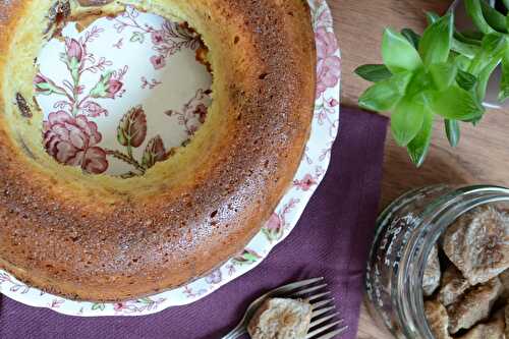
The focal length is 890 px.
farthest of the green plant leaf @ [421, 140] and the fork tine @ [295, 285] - the fork tine
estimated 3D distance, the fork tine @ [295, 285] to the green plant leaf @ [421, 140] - 0.142 m
